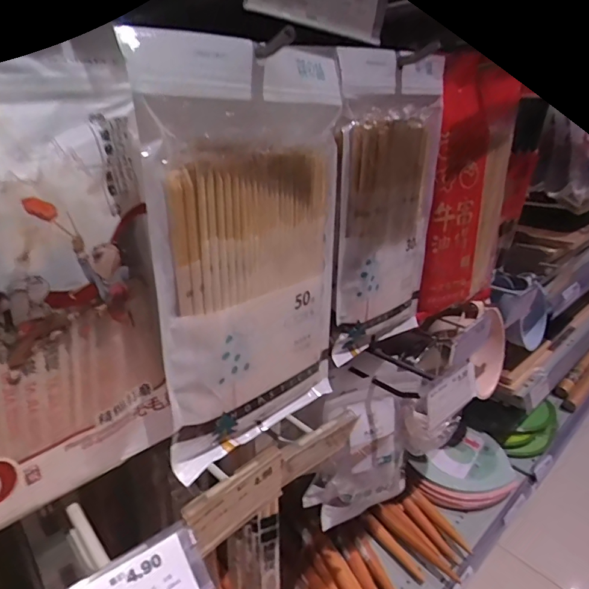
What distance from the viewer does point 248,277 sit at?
0.30 meters

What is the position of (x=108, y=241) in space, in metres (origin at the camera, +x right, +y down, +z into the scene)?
(-0.109, -0.031, 0.254)

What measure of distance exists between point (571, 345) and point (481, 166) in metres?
1.04

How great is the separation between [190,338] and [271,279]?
0.241 feet

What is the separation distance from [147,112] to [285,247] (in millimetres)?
132

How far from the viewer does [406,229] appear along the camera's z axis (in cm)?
43.9

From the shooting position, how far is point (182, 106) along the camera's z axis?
0.24 m

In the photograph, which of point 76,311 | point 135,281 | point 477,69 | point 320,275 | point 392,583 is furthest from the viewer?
point 392,583

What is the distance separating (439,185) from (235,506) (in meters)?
0.37

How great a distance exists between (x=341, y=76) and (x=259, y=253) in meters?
0.15

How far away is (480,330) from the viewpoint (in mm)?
546

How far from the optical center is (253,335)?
323mm

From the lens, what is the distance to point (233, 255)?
28.8cm

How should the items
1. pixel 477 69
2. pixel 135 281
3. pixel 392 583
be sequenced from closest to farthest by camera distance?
pixel 135 281 < pixel 477 69 < pixel 392 583

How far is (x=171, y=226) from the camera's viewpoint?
0.848 feet

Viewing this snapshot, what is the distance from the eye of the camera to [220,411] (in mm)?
322

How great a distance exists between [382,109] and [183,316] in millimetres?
240

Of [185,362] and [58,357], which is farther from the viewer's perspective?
[185,362]

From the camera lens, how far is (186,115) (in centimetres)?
25.0

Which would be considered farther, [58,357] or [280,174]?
[280,174]

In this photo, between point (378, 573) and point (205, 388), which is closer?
point (205, 388)

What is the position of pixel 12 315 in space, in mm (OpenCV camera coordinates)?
(-148, 11, 229)

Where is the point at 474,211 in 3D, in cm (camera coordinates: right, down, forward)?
(20.9, -9.7, 50.5)
